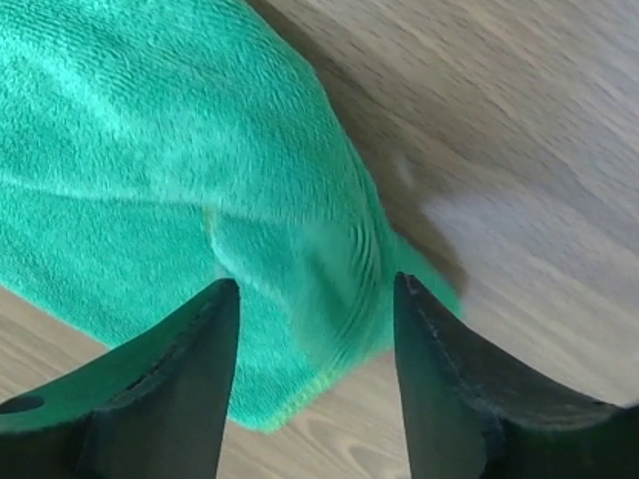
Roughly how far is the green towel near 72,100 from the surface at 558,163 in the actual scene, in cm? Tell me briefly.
That's roughly 12.5cm.
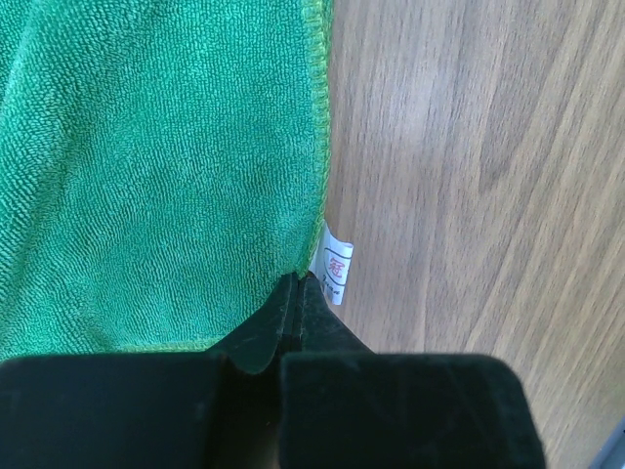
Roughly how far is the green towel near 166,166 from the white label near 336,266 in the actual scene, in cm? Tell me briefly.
That's roughly 7.1cm.
